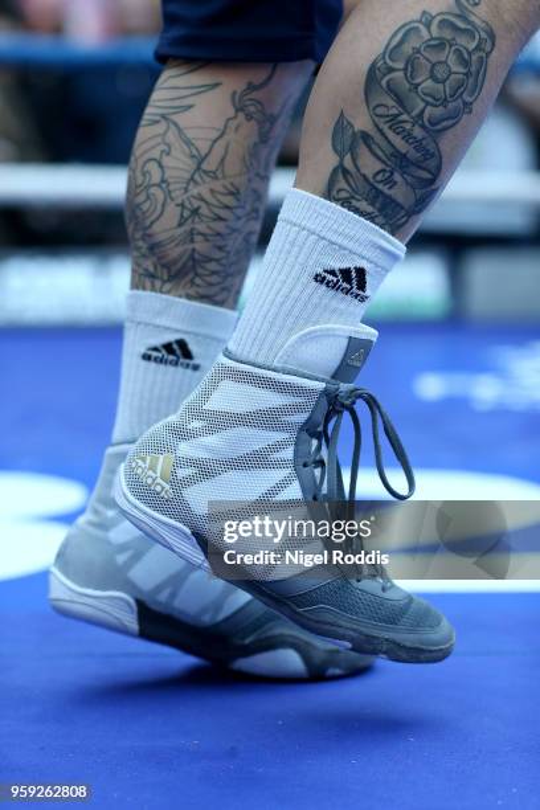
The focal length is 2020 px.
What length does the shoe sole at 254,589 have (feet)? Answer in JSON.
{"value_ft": 1.0}
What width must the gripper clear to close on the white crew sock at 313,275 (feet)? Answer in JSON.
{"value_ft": 0.3}
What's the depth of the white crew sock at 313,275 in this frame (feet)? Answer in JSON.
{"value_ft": 5.2}
